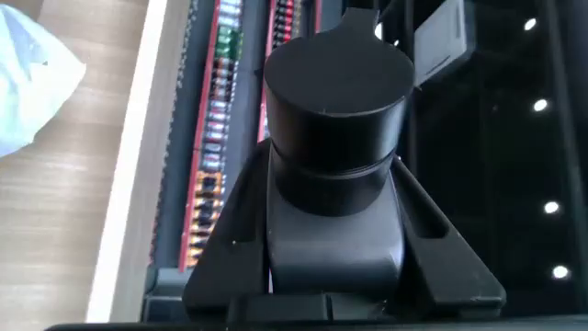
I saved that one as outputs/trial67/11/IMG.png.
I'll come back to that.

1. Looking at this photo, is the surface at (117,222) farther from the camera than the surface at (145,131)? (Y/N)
N
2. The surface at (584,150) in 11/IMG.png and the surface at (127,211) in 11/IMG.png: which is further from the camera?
The surface at (584,150) in 11/IMG.png
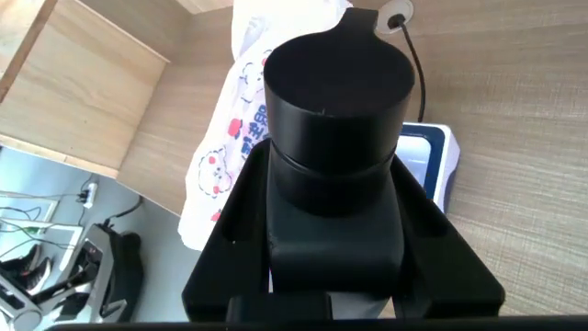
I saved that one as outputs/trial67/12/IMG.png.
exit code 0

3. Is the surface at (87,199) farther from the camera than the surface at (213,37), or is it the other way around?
The surface at (87,199)
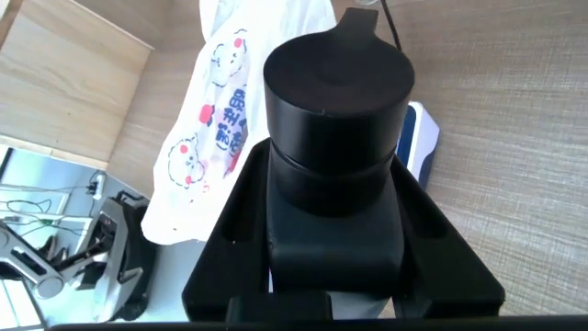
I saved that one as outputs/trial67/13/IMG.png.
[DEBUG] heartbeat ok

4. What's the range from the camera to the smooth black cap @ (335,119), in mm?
Roughly 58 millimeters
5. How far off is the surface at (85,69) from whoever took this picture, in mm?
Roughly 670 millimeters
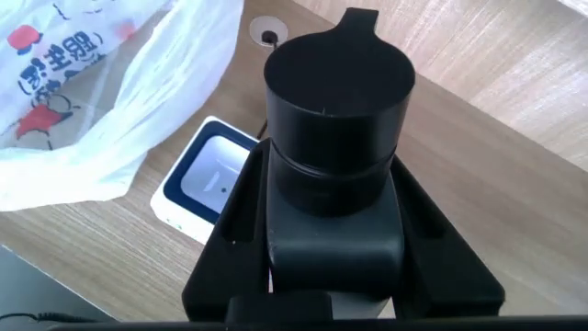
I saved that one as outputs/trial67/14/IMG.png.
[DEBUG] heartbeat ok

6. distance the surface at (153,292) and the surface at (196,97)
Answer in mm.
Roughly 231 millimeters
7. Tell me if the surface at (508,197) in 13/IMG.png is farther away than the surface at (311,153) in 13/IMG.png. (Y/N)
Y
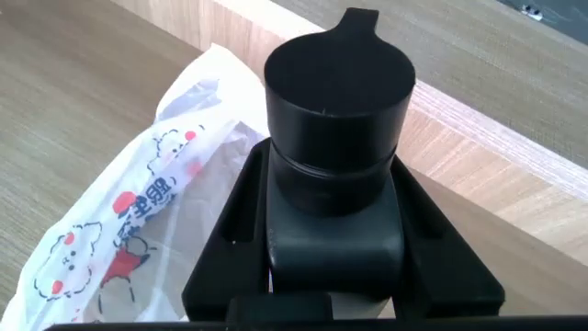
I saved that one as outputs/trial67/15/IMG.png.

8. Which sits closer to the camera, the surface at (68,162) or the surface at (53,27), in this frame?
The surface at (68,162)
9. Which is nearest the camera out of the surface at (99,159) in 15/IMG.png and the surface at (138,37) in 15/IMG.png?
The surface at (99,159) in 15/IMG.png
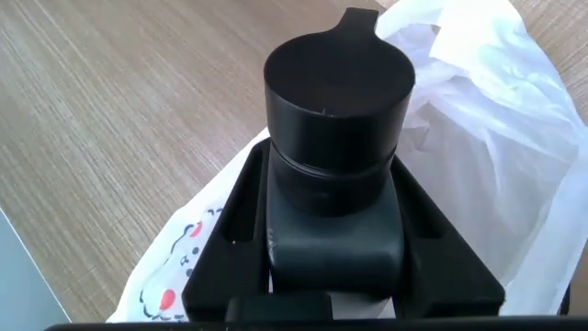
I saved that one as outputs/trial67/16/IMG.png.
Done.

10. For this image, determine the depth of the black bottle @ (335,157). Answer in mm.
Roughly 64 millimeters
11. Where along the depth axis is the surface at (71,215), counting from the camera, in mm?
Roughly 243 millimeters
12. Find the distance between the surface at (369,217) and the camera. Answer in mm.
Roughly 79 millimeters
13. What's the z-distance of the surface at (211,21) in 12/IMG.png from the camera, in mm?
Roughly 702 millimeters
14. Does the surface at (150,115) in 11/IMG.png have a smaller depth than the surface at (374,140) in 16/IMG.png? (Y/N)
N
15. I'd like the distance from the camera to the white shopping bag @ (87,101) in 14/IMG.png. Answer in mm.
Roughly 339 millimeters
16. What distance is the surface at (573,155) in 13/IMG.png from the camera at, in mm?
Roughly 242 millimeters
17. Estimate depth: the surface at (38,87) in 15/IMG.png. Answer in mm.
Roughly 435 millimeters
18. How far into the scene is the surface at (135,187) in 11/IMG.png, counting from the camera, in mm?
Roughly 315 millimeters
